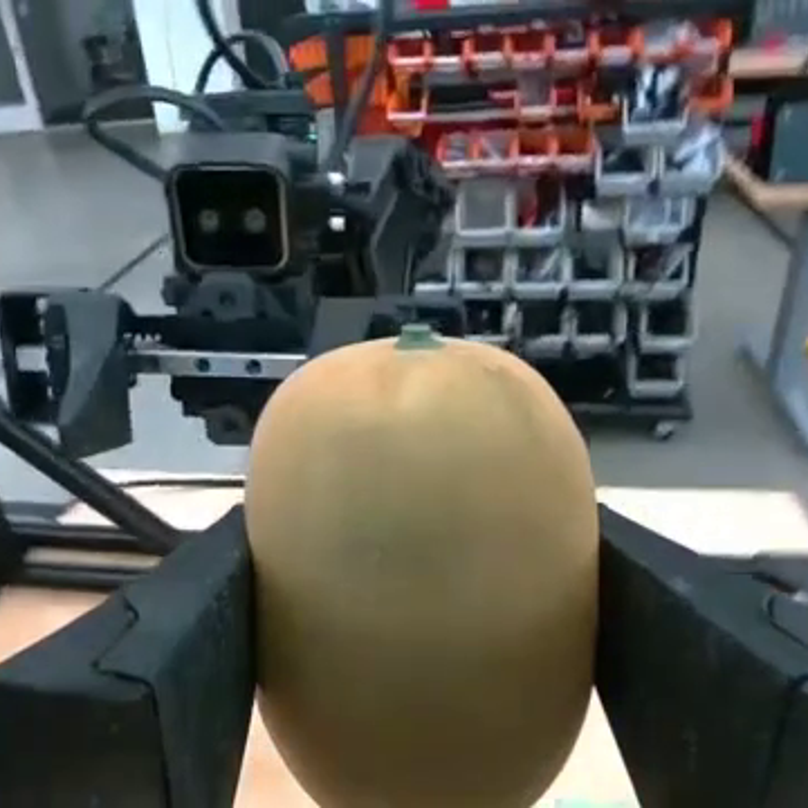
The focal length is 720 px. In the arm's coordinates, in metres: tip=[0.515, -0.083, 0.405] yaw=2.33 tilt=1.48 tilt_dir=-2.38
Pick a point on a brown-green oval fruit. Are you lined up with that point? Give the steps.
Brown-green oval fruit: pixel (418, 559)
Spot straight below the gripper: (413, 529)
Gap right in the picture ≈ -0.001 m
Gap up in the picture ≈ -0.026 m
Picture right, in the arm's axes = (cos(yaw), sin(yaw)) = (cos(2.33), sin(2.33)) = (-0.688, 0.725)
Picture up, in the arm's axes = (-sin(yaw), cos(yaw)) = (-0.725, -0.688)
Move = gap right × picture right + gap up × picture up = -0.001 × (-0.688, 0.725) + (-0.026) × (-0.725, -0.688) = (0.020, 0.017) m
Goal = tip + move = (0.515, -0.083) + (0.020, 0.017) = (0.535, -0.066) m
Distance to move = √(0.020² + 0.017²) = 0.026 m
Lined up (within 0.02 m)? 0.026 ≥ 0.02, so no
